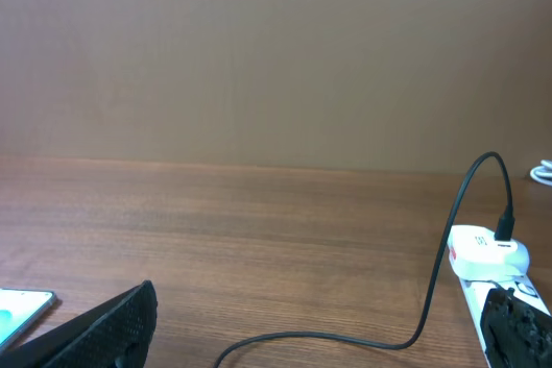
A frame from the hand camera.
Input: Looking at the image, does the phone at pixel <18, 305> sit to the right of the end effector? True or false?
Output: false
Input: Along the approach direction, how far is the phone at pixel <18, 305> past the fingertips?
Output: 6.7 inches
